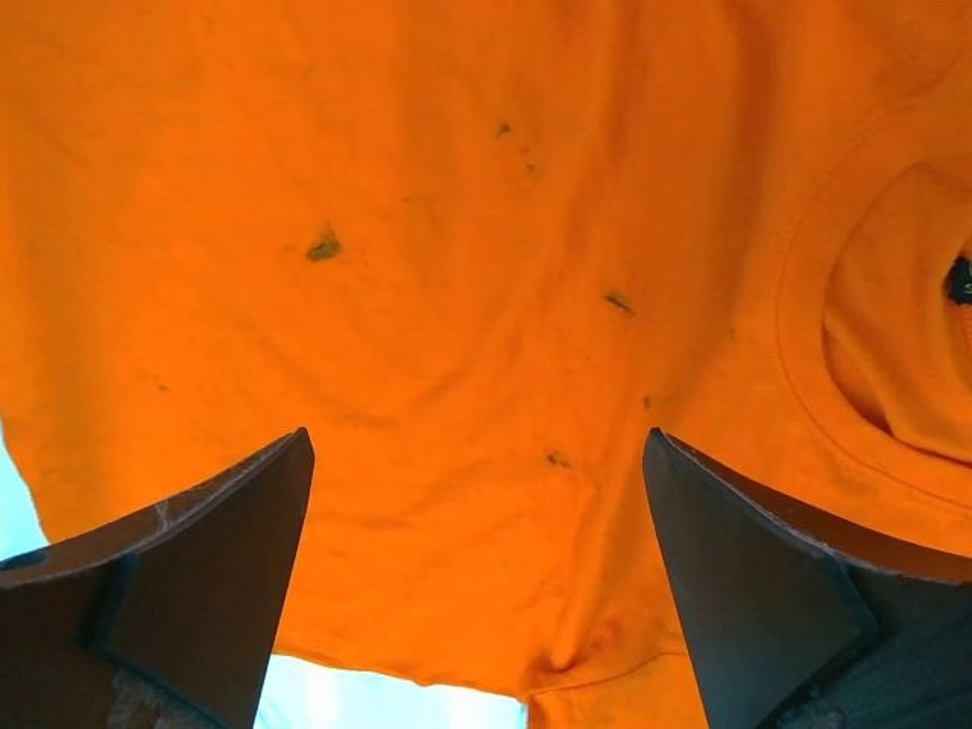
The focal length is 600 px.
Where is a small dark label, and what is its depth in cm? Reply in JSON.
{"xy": [960, 280], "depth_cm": 21.2}
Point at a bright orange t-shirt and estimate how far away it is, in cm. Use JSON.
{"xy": [477, 242], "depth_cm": 26.7}
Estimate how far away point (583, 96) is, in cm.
23.7
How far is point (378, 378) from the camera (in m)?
0.303
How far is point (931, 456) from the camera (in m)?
0.230
